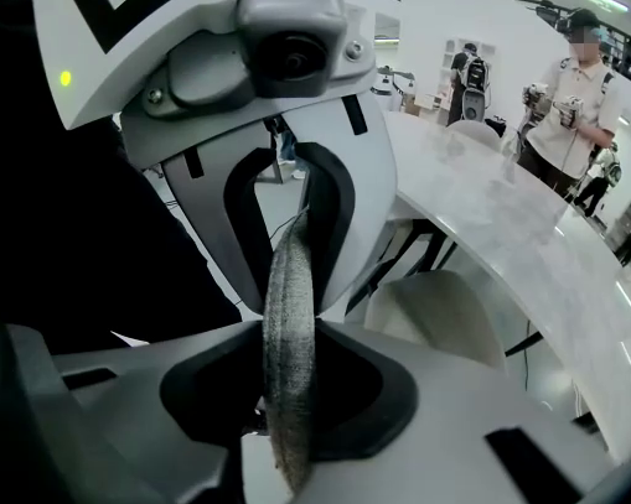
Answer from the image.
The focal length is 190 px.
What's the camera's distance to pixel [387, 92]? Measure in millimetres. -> Roughly 2717 millimetres from the viewpoint.
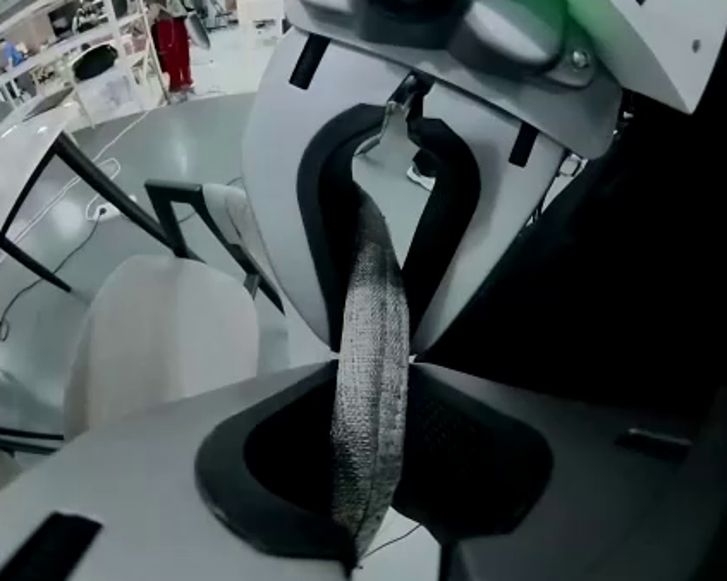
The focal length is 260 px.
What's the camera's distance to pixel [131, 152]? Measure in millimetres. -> Roughly 1201 millimetres from the viewpoint.
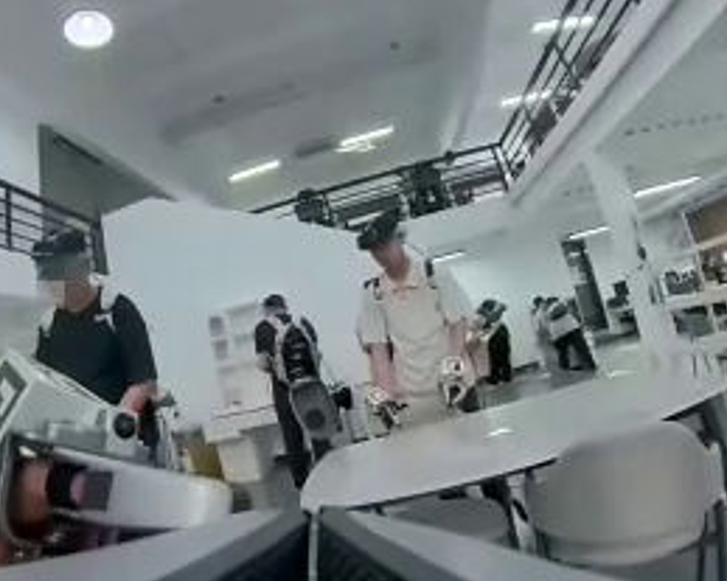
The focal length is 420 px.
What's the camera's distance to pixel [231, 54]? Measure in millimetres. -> Roughly 5711 millimetres from the viewpoint.
